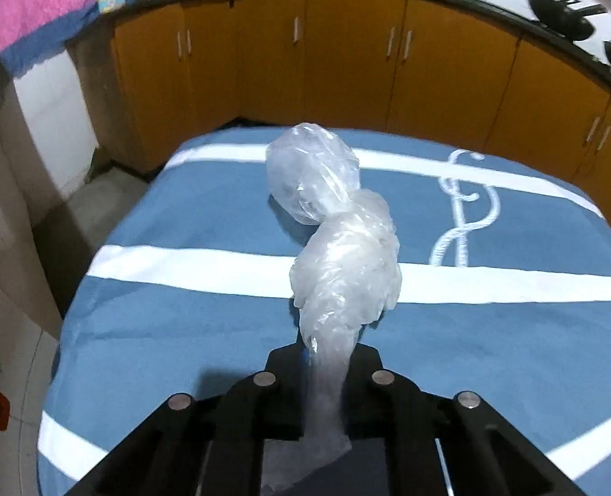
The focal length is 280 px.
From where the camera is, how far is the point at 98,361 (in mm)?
115

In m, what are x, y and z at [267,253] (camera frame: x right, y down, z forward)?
(-0.023, 0.003, 0.167)

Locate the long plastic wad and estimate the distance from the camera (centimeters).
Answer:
[339, 250], 11.4 centimeters

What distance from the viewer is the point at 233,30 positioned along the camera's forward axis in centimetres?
94.2

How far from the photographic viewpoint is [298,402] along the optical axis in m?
0.07

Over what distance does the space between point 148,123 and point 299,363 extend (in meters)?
1.16

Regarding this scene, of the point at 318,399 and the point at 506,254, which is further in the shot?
the point at 506,254

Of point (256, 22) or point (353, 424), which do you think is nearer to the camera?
point (353, 424)

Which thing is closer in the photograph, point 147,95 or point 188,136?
point 147,95

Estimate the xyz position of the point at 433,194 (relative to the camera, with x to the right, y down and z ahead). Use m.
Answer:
(0.106, -0.045, 0.211)

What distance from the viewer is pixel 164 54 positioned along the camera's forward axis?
2.518 ft

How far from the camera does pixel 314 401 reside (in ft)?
0.28

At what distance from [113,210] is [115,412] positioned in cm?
118.5

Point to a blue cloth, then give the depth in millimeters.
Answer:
[168, 322], 135 millimeters

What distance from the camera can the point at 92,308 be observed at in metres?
0.14

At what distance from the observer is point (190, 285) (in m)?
0.15

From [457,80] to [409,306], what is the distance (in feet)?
3.02

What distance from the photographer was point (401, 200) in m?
0.20

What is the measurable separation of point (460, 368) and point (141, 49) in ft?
3.85
